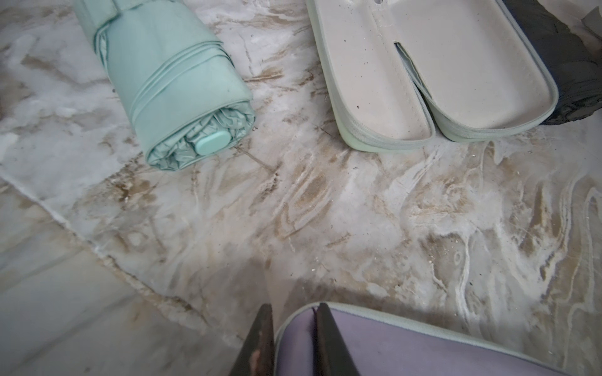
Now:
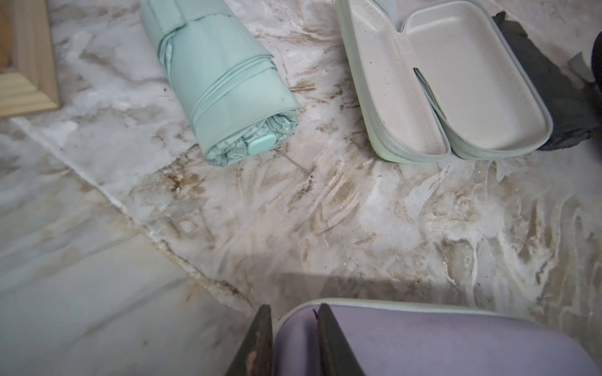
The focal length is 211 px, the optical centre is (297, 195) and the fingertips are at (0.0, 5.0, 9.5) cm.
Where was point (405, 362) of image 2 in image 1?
out of view
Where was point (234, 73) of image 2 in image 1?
[172, 65]
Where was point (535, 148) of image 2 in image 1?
[538, 122]
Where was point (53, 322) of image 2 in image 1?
out of view
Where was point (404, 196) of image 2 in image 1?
[383, 189]
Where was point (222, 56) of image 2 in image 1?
[159, 46]
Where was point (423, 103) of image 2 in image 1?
[405, 81]
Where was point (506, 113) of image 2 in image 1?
[503, 85]
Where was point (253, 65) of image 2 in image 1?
[195, 54]
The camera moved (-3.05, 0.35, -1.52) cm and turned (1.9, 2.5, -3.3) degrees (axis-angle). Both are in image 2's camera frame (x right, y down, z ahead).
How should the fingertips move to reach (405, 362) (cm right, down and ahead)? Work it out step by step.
Match in image 1: out of view, so can't triangulate
Depth by eye ≈ 10.7 cm
Right of the camera ≈ 5.5 cm
Down from the camera ≈ 7.9 cm
From the fingertips = (right, down, depth) − fingertips = (5.5, 7.9, 10.7) − (0.0, 5.0, 9.5) = (5.5, 2.9, 1.2) cm
Between the fingers? no
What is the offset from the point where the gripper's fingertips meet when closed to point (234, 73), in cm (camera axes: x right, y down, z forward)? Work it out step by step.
Match in image 1: (172, 65)
Lens distortion: small
Corrected for the turn = (172, 65) rotated by (-1.9, -2.5, 3.3) degrees = (170, 64)
Shift in x = 170 − 234 = -64 px
Pixels from centre = 170 − 297 = -127 px
Depth = (focal length × move right − pixels from centre × move ahead) / shift = (211 × (-3.05) − (-127) × (-1.52)) / (-64) = (-643.55 − 193.04) / (-64) = -836.59 / (-64) = 13.1 cm
Right of the camera ≈ -3.9 cm
Down from the camera ≈ -7.1 cm
From the fingertips = (right, down, depth) − fingertips = (-3.9, -7.1, 13.1) − (0.0, 5.0, 9.5) = (-3.9, -12.1, 3.6) cm
Between the fingers? no
